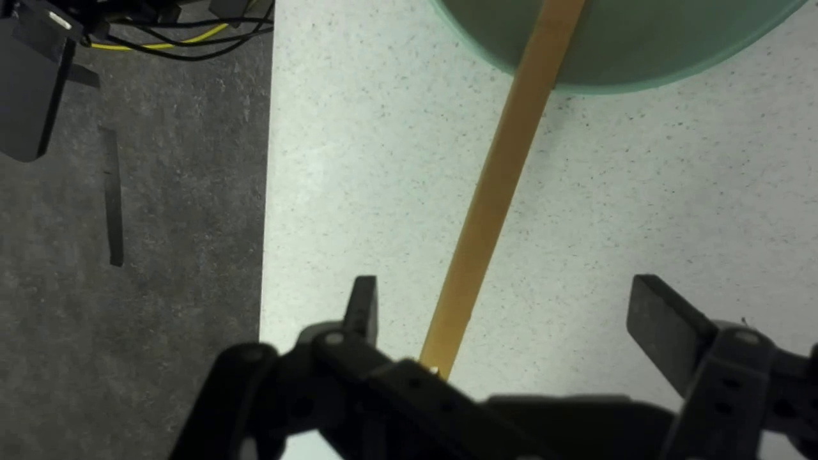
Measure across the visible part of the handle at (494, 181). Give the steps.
Real size ≈ 1.5 cm
Edges: (479, 176), (515, 190)
Size in the image = √((515 - 479)² + (190 - 176)²) = 39 px
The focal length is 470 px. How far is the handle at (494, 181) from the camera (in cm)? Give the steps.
Depth = focal length · real size / size in the image = 470 · 1.5 / 39 = 18.1 cm
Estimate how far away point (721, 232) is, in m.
0.322
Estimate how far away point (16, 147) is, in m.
0.468
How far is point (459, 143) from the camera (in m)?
0.307
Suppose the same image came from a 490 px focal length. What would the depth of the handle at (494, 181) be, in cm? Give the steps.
Depth = focal length · real size / size in the image = 490 · 1.5 / 39 = 18.8 cm
